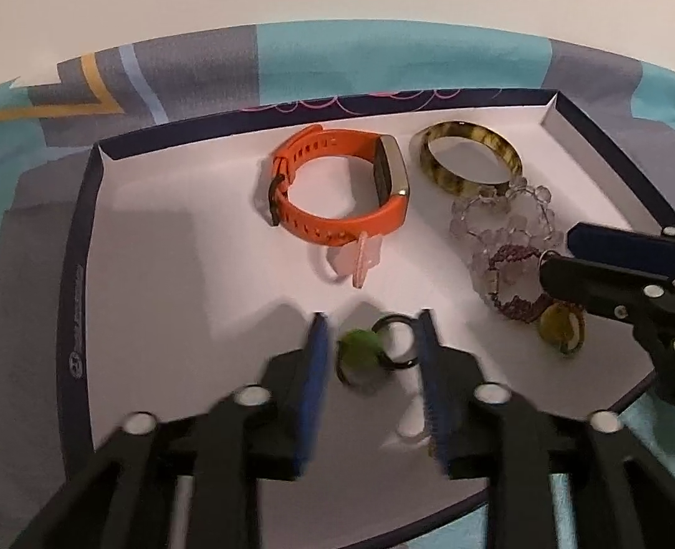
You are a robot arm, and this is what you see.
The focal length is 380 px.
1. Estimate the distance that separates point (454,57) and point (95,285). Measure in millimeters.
277 mm
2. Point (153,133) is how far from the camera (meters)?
0.165 m
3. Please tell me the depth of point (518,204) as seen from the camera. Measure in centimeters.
18.0 cm
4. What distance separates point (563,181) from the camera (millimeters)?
206 mm
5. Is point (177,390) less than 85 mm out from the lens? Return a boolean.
false
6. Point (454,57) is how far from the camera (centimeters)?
24.7 cm
